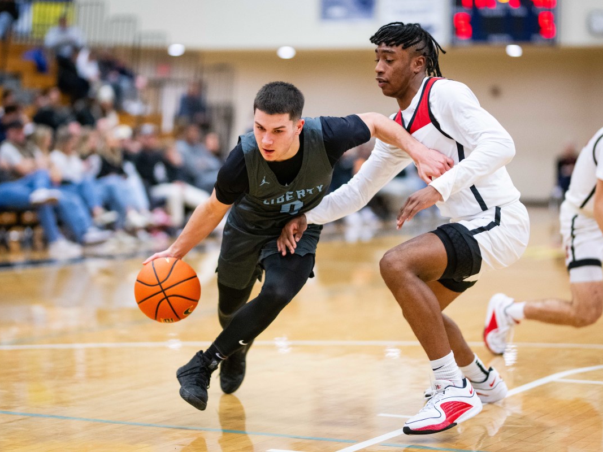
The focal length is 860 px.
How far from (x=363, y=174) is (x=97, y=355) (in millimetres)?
2312

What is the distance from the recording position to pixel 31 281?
30.4 feet

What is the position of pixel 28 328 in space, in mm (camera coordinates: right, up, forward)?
(-2079, -781, 6605)

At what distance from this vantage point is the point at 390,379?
4965 millimetres

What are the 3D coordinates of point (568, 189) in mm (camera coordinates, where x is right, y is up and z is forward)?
(1820, 248, 5843)

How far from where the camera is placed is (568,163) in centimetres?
1816

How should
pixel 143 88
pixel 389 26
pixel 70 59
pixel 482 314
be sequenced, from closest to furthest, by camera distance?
pixel 389 26, pixel 482 314, pixel 70 59, pixel 143 88

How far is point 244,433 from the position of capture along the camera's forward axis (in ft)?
12.8

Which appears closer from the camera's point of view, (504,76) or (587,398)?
(587,398)

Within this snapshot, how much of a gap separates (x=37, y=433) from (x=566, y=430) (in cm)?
238

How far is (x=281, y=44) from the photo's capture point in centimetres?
2185

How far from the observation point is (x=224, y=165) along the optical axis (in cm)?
403

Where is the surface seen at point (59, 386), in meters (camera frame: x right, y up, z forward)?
(-1.33, -0.88, 4.76)

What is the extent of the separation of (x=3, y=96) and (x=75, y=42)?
5420mm

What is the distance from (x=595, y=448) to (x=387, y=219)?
15.4 meters

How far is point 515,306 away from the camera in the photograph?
226 inches

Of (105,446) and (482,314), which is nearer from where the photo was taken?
(105,446)

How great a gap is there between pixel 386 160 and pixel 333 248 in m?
8.91

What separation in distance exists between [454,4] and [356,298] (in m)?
12.6

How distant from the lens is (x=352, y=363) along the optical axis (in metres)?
5.44

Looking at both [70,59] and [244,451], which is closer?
[244,451]

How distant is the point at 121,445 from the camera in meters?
3.68

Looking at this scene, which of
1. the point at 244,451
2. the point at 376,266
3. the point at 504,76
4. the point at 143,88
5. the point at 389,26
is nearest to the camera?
the point at 244,451
